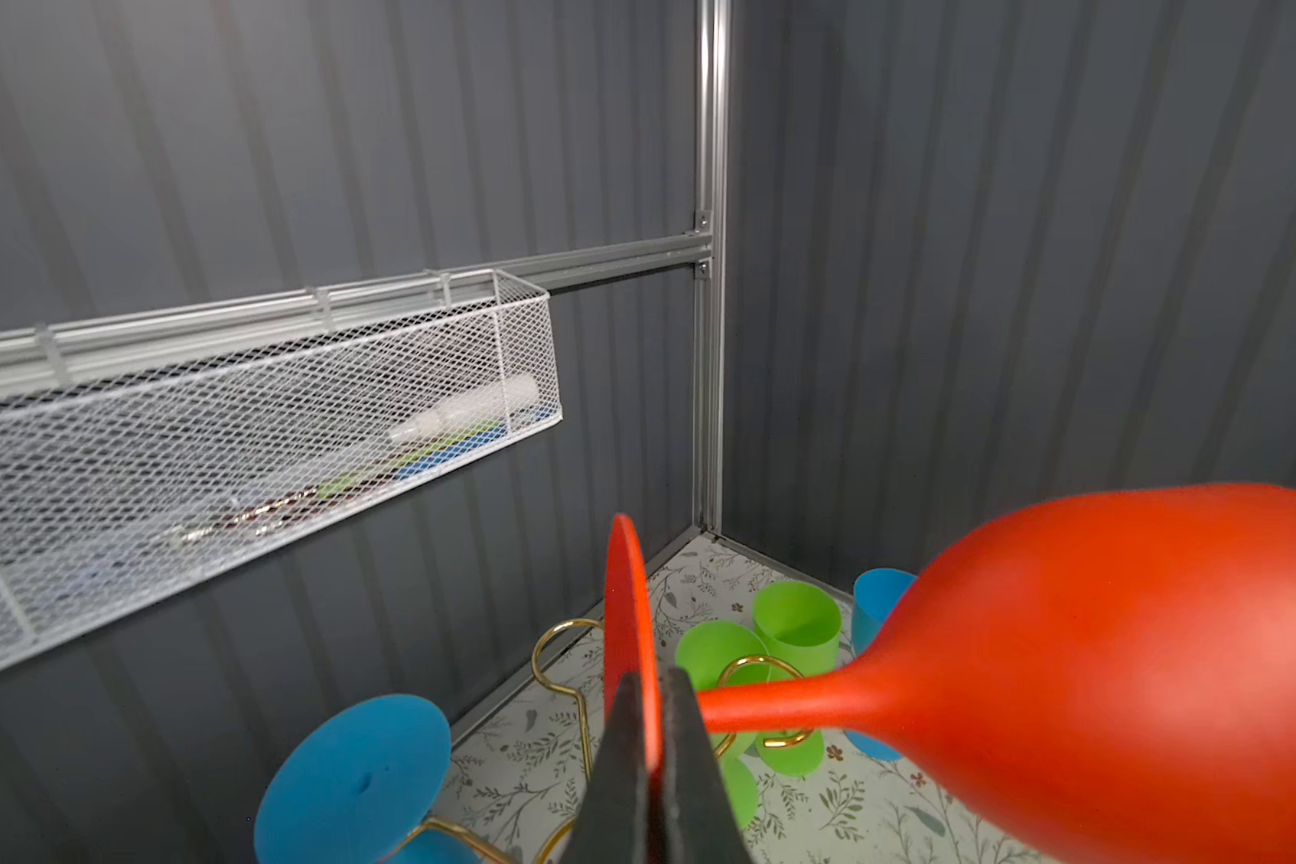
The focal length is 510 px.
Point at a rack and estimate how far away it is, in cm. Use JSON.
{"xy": [131, 464], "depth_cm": 29.4}
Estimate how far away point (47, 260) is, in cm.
30.0
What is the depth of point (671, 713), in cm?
8.0
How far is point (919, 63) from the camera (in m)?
0.55
